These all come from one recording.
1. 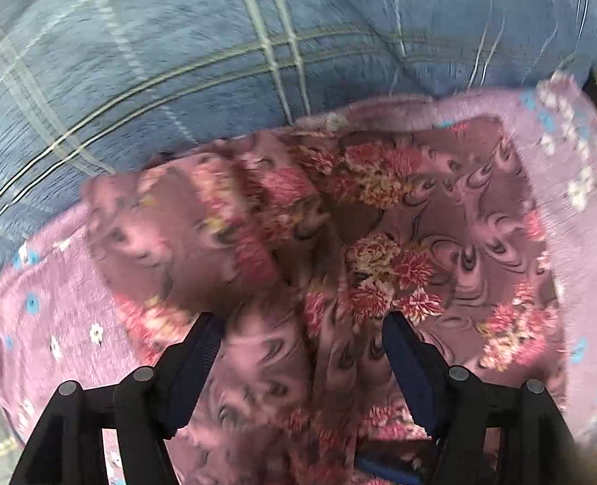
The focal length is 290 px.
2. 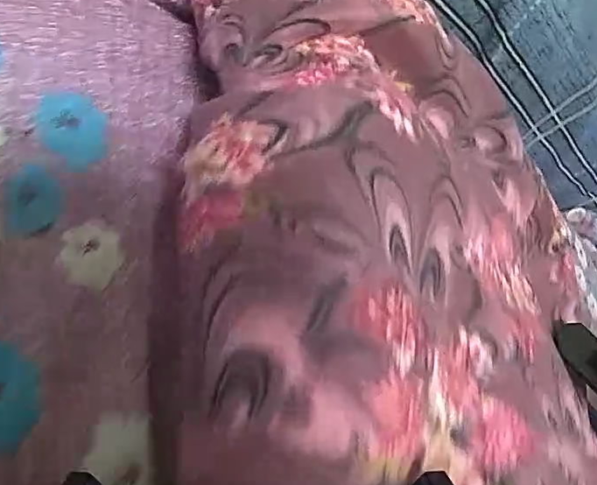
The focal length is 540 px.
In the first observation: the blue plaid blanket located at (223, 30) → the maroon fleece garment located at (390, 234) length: 15 cm
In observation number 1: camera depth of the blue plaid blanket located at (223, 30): 12 cm
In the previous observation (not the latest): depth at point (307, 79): 16 cm
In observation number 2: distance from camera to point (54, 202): 14 cm
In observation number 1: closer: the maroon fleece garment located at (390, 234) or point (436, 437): Point (436, 437)
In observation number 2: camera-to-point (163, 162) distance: 16 cm
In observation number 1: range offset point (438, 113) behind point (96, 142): 3 cm
